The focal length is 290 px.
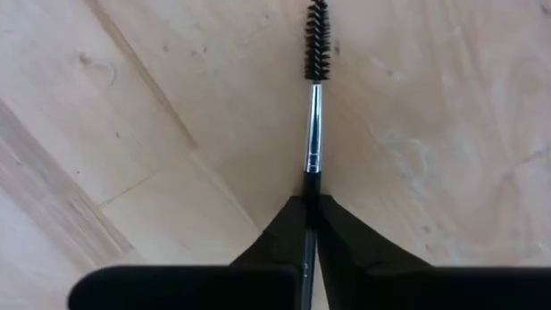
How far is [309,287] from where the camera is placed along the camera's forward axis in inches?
4.46

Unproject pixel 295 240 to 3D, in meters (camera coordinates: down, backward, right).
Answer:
(0.021, -0.070, 0.005)

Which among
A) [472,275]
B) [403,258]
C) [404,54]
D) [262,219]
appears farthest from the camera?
[262,219]

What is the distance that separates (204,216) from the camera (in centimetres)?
10.1

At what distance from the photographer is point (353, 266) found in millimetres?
63

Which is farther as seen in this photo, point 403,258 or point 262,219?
point 262,219

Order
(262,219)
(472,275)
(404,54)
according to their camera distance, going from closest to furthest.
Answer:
(472,275), (404,54), (262,219)

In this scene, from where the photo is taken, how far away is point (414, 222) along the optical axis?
0.099 meters

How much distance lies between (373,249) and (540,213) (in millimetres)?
78

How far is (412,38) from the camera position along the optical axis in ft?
0.265

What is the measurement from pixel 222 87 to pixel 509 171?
9.7cm

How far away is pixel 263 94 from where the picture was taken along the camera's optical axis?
0.091 meters

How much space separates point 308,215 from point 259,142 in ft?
0.096

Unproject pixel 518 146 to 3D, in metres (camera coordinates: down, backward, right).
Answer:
(-0.003, -0.091, 0.078)

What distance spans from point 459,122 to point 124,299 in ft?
0.317

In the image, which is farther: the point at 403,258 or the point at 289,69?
the point at 289,69

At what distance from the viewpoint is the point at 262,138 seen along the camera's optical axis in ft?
0.315

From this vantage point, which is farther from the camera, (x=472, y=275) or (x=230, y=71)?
(x=230, y=71)

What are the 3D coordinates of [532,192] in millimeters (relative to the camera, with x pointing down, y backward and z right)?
(13, -97, 88)

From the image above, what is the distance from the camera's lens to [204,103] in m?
0.089

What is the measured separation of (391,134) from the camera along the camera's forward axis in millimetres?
91

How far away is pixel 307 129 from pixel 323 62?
0.070 feet
